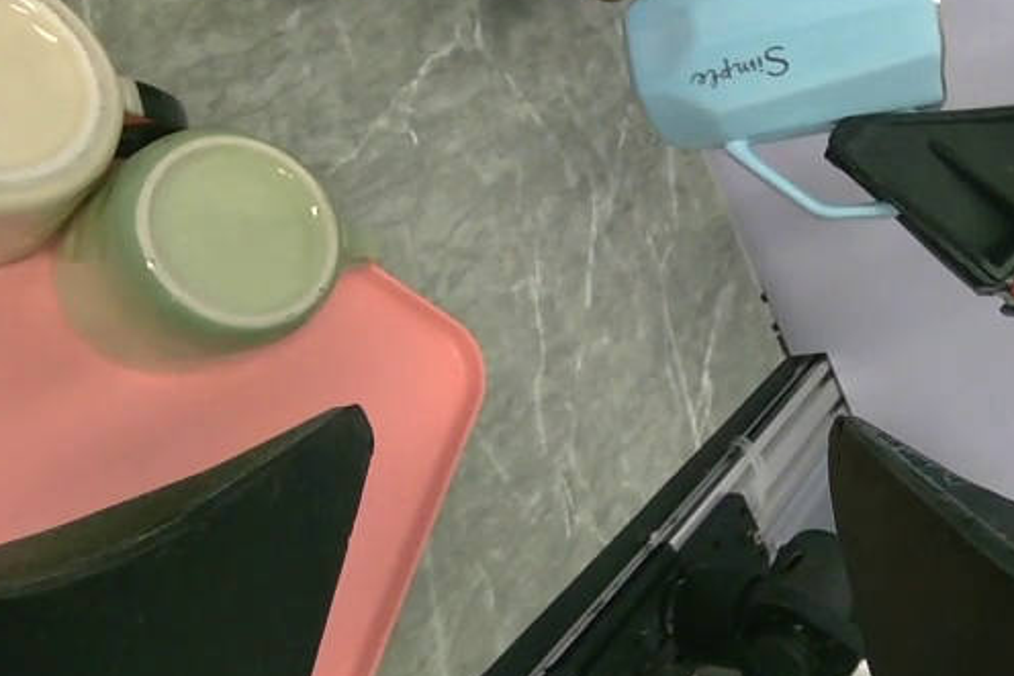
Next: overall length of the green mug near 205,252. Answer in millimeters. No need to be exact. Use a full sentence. Physically, the green mug near 205,252 is about 112 mm in length.
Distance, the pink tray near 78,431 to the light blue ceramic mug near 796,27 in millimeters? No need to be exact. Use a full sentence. The Euclidean distance from the pink tray near 78,431 to the light blue ceramic mug near 796,27 measures 316 mm.
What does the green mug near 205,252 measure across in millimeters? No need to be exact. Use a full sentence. Edge to edge, the green mug near 205,252 spans 77 mm.
